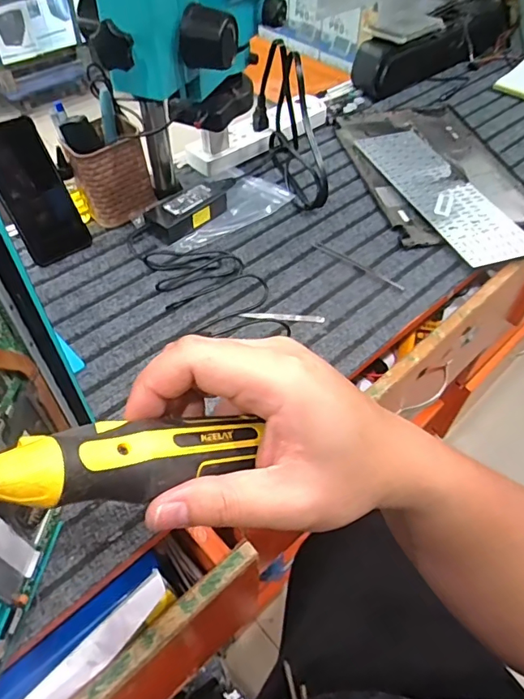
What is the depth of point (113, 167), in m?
0.588
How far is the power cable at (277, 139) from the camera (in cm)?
66.7
